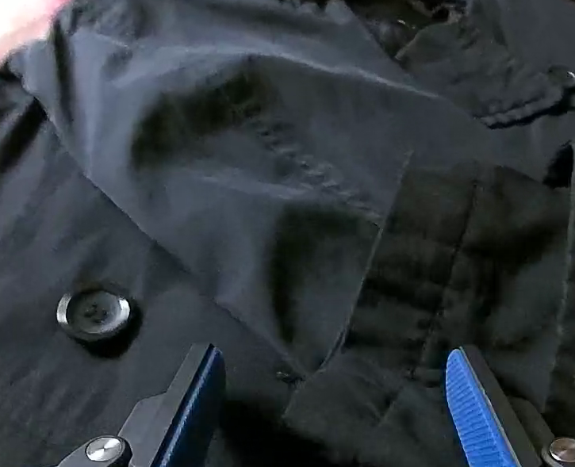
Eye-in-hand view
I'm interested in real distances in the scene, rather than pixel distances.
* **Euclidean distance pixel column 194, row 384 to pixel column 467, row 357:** 58 mm
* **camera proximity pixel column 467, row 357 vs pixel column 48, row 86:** pixel column 467, row 357
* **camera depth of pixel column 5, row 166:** 188 mm
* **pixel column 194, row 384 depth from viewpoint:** 94 mm
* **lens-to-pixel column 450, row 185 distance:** 124 mm
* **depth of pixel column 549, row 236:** 116 mm
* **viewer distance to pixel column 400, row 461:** 102 mm
